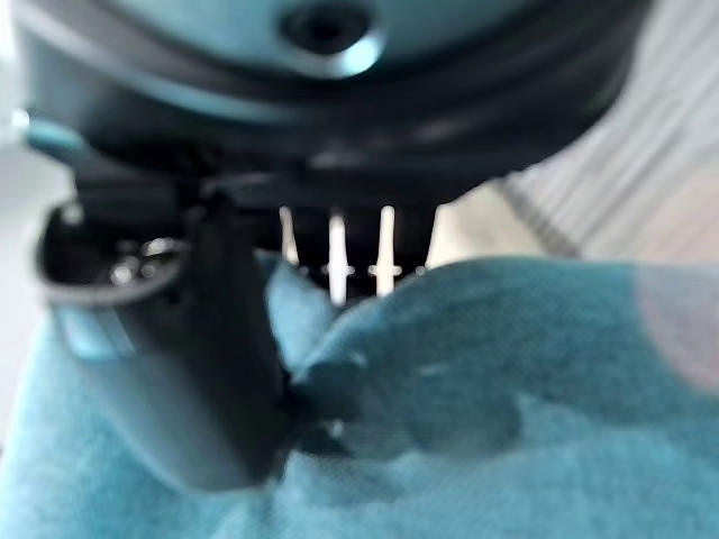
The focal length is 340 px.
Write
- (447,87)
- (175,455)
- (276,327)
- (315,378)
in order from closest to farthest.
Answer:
(447,87), (175,455), (315,378), (276,327)

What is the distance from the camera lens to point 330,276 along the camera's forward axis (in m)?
0.140

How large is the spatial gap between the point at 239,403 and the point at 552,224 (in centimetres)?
94.3

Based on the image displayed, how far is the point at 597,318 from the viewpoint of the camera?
3.82 inches

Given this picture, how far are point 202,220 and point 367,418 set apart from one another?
2.60 inches

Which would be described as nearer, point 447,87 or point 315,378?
point 447,87

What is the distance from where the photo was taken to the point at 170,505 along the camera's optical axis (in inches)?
3.47

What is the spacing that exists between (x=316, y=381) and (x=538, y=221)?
34.91 inches

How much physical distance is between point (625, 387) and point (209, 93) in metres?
0.115

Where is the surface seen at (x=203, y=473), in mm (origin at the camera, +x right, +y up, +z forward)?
(-35, -44, 78)

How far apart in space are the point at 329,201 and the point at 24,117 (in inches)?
1.86

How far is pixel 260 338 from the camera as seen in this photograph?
76mm

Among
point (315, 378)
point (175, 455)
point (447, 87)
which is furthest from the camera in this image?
point (315, 378)

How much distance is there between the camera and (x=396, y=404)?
94 mm

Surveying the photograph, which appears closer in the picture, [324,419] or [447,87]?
[447,87]

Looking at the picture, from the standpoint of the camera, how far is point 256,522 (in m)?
0.089

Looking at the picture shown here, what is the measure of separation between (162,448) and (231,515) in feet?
0.106

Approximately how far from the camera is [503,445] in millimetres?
90

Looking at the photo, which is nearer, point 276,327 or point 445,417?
point 445,417

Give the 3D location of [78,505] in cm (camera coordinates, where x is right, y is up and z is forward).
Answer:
(-6.9, -5.6, 8.3)

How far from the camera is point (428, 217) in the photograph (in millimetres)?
110

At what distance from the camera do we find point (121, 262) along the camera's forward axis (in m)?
0.061

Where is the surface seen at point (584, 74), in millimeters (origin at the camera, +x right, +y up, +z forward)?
(33, 30, 49)
